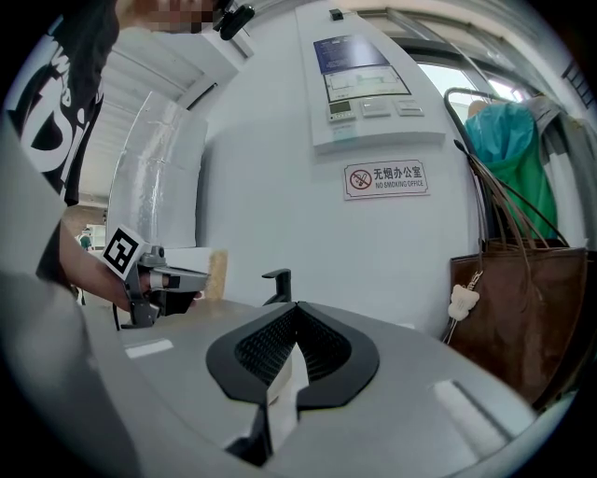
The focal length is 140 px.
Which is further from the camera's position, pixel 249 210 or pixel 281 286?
pixel 249 210

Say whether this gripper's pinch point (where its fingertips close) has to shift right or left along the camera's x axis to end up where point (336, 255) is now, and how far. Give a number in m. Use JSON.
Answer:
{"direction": "right", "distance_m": 0.116}

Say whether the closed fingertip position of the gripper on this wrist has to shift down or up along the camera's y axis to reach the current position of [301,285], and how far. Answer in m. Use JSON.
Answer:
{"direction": "down", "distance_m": 0.107}

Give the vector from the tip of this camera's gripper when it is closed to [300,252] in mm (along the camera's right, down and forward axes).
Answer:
(12, 1, 339)

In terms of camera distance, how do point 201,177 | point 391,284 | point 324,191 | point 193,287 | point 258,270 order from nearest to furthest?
point 193,287, point 391,284, point 324,191, point 258,270, point 201,177

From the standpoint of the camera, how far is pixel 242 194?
0.539 meters

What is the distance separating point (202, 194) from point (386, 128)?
82.8 cm

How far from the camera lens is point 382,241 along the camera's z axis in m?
0.358

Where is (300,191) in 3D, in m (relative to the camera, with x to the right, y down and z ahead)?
(0.006, -0.145, 0.454)

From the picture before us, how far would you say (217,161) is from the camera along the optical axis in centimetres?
61.1

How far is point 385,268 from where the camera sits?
0.350 m

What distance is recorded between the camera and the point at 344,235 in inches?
15.72

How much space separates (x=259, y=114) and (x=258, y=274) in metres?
0.720

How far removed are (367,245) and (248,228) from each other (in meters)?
0.417

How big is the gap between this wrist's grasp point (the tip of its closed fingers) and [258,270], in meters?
0.422

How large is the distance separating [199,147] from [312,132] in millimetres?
575

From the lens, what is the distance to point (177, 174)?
1.524 feet

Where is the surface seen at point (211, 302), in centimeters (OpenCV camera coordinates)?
(-12.7, 9.6, 17.4)

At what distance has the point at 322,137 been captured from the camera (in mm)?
388

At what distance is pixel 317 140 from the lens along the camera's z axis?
39.4cm

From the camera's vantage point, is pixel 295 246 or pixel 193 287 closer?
pixel 193 287

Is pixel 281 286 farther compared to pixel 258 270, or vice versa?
pixel 258 270

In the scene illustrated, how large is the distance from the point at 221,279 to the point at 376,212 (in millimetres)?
403

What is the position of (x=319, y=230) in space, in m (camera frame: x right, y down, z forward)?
(0.062, -0.017, 0.427)

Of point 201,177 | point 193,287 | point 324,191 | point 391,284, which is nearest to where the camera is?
point 193,287

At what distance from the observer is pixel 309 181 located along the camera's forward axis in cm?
44.5

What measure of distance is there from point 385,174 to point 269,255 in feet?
1.497
